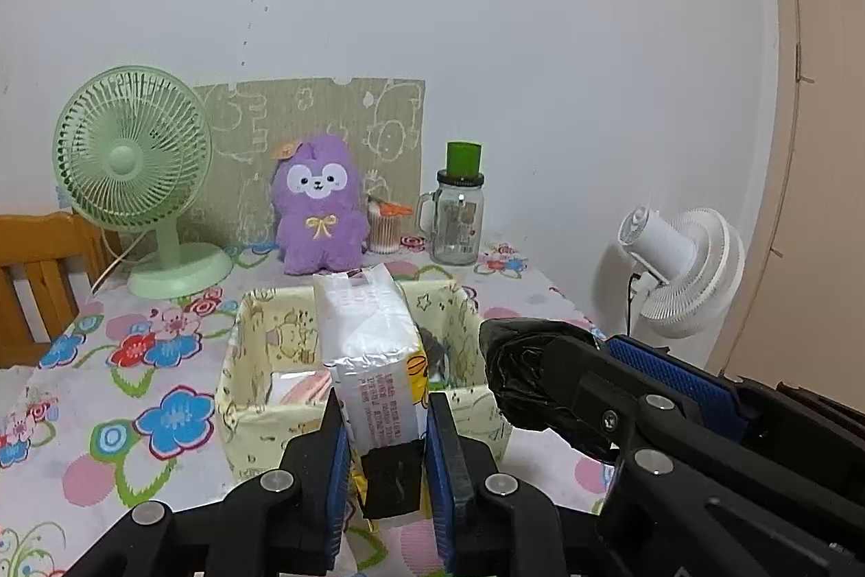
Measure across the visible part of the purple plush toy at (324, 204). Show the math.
Physical size ≈ 12.7 cm
Edges: (278, 212), (361, 198)
Size in pixels = √((361 − 278)² + (212 − 198)²) = 84 px
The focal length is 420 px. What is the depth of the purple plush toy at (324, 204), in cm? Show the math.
Depth = focal length × physical size / size in pixels = 420 × 12.7 / 84 = 63.5 cm
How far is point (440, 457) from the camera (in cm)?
8.7
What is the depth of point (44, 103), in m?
0.51
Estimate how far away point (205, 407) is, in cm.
36.1
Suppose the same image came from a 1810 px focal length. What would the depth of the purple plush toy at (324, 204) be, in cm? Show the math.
Depth = focal length × physical size / size in pixels = 1810 × 12.7 / 84 = 273.7 cm
